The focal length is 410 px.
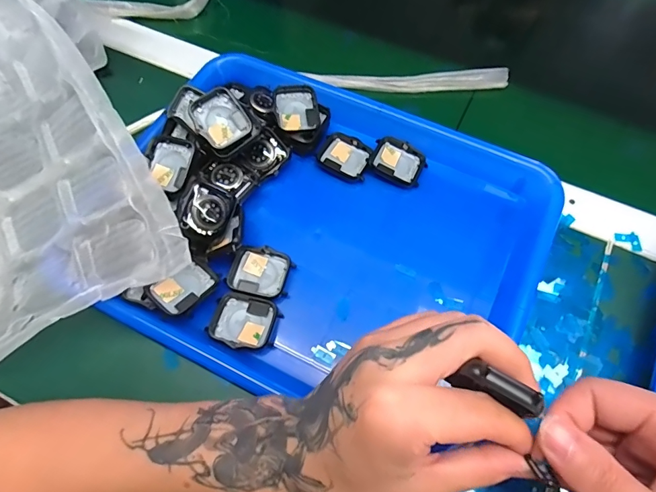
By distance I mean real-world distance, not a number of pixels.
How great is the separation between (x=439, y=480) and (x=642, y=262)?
258mm

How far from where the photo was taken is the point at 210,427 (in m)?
0.220

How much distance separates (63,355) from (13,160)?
0.150 metres

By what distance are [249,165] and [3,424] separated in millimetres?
231

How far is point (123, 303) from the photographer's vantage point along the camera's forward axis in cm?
28.7

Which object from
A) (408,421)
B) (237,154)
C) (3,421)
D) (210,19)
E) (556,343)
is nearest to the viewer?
(408,421)

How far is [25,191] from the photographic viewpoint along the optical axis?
12.51 inches

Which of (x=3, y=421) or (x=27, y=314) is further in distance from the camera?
(x=27, y=314)

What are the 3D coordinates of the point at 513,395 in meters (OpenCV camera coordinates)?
(0.077, 0.062, 0.163)

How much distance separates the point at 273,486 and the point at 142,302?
0.518 ft

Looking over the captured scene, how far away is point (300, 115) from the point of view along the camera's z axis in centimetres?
35.5

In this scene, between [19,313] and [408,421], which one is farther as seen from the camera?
[19,313]

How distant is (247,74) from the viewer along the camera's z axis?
0.391 metres

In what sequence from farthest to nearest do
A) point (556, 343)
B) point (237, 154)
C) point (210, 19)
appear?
point (210, 19) → point (237, 154) → point (556, 343)

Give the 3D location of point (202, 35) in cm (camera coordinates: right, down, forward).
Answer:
(-13.7, -23.2, 45.8)

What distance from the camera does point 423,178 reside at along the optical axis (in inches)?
13.54

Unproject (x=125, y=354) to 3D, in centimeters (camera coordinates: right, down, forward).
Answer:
(-14.4, 7.8, 30.2)

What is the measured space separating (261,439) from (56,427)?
132mm

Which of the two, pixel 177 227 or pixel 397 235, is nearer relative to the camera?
pixel 177 227

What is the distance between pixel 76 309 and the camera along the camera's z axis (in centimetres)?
28.2

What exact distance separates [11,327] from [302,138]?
251 mm

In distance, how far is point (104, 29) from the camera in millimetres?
394

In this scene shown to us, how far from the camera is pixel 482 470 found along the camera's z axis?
7.11 inches
